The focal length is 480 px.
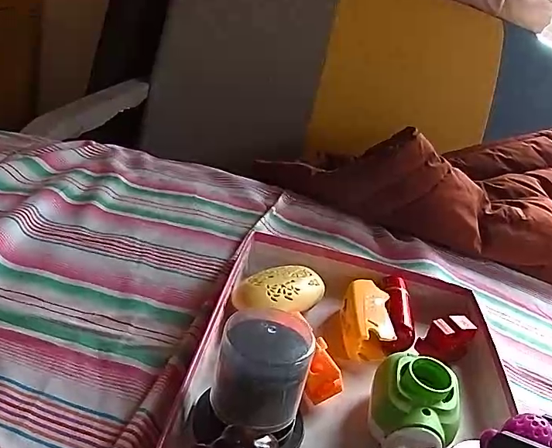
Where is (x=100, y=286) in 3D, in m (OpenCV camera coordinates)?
(-0.126, 0.042, 0.323)

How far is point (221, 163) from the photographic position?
107.8 cm

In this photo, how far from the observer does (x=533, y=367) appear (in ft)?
1.132

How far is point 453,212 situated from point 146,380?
0.369 m

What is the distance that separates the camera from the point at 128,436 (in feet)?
0.649

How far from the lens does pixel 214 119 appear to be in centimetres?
105.5

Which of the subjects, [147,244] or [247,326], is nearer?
[247,326]

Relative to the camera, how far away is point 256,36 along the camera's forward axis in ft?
3.307

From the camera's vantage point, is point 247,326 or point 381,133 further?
point 381,133

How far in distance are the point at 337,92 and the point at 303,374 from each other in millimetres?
889

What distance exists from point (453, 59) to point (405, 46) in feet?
0.360

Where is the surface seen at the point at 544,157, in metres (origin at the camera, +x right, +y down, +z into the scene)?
(0.441, -0.130, 0.696)

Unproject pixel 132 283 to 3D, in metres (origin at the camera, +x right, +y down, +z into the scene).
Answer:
(-0.104, 0.042, 0.335)

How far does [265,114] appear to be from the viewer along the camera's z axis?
1038 millimetres

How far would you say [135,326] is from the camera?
11.50 inches

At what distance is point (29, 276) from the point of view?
1.045 feet

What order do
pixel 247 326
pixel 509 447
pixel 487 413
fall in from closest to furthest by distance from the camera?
pixel 509 447 → pixel 247 326 → pixel 487 413

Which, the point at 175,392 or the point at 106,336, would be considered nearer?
the point at 175,392

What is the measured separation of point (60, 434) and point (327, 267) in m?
0.233

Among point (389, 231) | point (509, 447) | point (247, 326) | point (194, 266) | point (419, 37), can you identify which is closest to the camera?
point (509, 447)

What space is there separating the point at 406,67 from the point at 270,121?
1.060 ft

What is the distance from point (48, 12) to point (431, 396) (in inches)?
59.96

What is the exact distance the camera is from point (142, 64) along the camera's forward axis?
1106mm
